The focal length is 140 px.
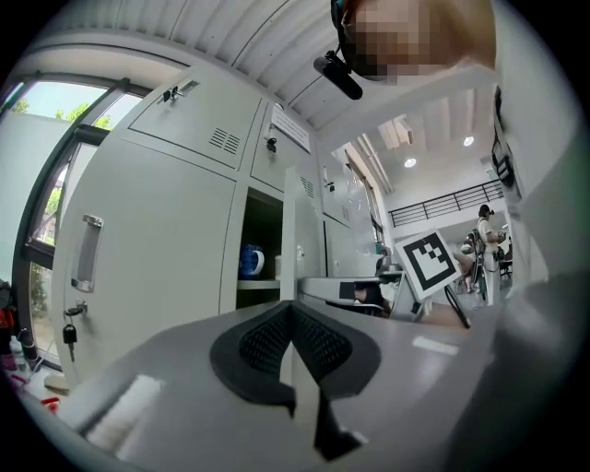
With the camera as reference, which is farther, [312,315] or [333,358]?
[312,315]

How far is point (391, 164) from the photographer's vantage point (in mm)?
4603

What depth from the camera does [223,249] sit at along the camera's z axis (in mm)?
236

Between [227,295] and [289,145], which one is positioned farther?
[289,145]

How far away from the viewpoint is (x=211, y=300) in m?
0.199

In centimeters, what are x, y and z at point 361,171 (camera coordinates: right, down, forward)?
(270.6, -247.3, 494.4)

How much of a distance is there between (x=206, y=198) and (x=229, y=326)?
239 millimetres

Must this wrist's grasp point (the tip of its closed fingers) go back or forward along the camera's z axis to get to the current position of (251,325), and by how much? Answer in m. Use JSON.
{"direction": "back", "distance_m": 0.042}

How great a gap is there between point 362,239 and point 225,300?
31.52 inches

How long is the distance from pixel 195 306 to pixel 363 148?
224.37 inches

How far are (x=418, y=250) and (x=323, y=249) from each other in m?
0.334

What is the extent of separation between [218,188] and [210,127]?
17.0cm

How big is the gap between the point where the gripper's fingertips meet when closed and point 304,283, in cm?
7.1

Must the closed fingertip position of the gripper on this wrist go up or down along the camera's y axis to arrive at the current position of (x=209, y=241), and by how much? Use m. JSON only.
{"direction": "up", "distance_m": 0.039}

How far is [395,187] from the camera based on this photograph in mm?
5327

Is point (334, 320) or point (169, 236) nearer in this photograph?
point (334, 320)

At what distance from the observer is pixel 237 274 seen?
243 mm

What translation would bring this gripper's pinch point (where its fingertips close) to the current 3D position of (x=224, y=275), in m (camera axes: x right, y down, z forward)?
(-0.130, 0.020, 0.116)

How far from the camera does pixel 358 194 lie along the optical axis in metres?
0.974

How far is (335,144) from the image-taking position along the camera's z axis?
1.545m

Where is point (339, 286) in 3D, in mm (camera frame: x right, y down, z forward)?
(53, 61, 151)

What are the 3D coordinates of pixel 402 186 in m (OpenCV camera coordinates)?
(4.845, -2.115, 5.110)

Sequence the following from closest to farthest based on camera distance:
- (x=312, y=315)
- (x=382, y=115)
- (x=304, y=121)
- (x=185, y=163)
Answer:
1. (x=312, y=315)
2. (x=185, y=163)
3. (x=382, y=115)
4. (x=304, y=121)

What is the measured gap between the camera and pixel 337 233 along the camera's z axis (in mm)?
542

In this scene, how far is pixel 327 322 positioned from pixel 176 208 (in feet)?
0.863

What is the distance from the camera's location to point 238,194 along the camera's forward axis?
0.916ft

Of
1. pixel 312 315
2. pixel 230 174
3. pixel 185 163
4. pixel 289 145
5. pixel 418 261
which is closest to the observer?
pixel 312 315
